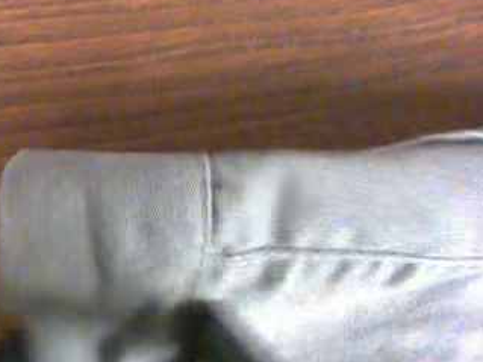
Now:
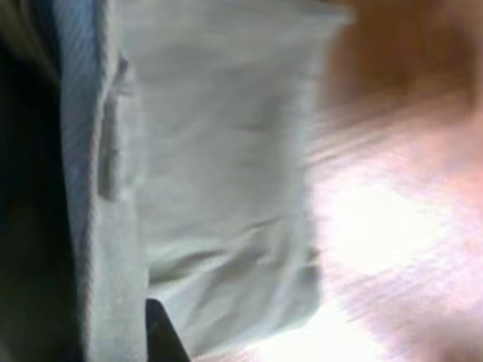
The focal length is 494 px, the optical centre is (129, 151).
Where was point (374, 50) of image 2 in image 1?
out of view
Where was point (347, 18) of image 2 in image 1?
out of view
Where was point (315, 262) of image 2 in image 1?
out of view
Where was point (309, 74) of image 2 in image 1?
out of view
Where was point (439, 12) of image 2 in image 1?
out of view
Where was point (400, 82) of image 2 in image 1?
out of view
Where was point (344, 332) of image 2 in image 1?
out of view
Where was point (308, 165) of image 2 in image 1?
out of view
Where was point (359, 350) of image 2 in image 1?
out of view
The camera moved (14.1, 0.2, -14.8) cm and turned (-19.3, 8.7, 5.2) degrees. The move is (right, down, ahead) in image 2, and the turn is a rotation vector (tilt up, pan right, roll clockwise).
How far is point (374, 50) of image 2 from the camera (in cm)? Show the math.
In image 1: out of view, so can't triangulate
Depth by eye ≈ 38.2 cm
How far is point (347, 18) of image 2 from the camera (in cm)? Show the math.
In image 1: out of view, so can't triangulate
Depth by eye ≈ 37.3 cm
